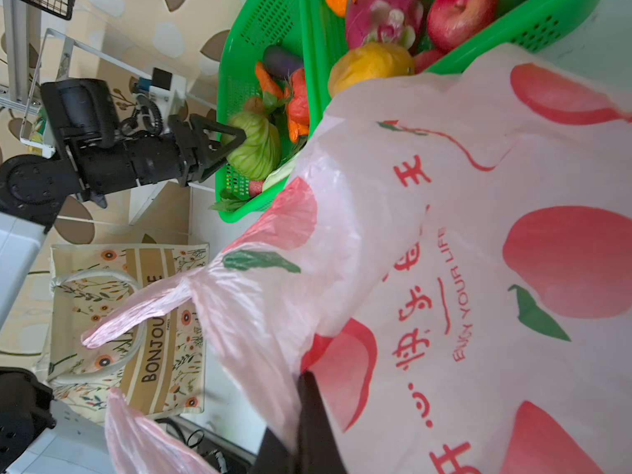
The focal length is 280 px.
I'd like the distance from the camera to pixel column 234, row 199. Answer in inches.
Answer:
That's 18.7 inches.
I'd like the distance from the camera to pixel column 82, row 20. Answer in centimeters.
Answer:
Looks like 49.3 centimeters.
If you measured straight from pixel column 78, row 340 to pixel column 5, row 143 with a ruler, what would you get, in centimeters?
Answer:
Estimated: 53.0 centimeters.
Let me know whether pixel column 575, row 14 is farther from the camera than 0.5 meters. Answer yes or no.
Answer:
no
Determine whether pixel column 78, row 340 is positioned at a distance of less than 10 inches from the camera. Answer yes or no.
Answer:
no
